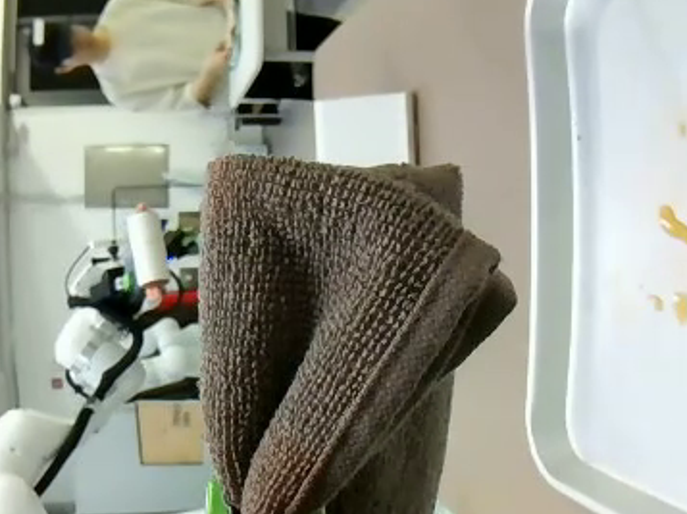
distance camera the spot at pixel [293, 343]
13.0 centimetres

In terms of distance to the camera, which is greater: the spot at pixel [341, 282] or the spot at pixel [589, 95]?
the spot at pixel [589, 95]

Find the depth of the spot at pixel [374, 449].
12.2 centimetres

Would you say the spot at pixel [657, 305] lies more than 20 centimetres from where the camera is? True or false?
true

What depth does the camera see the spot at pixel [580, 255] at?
46.7 centimetres

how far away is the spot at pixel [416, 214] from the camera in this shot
12.3 centimetres

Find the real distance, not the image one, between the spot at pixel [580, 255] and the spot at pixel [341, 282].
37.9 centimetres

